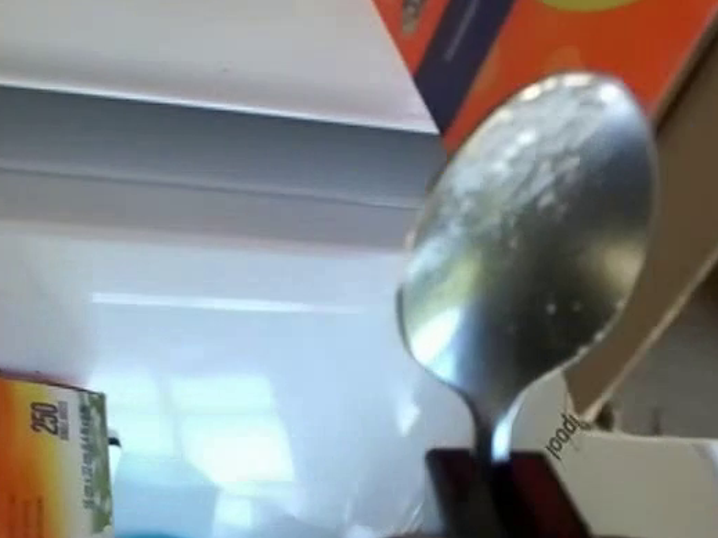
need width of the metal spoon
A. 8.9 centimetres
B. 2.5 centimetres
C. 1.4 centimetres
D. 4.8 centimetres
D.

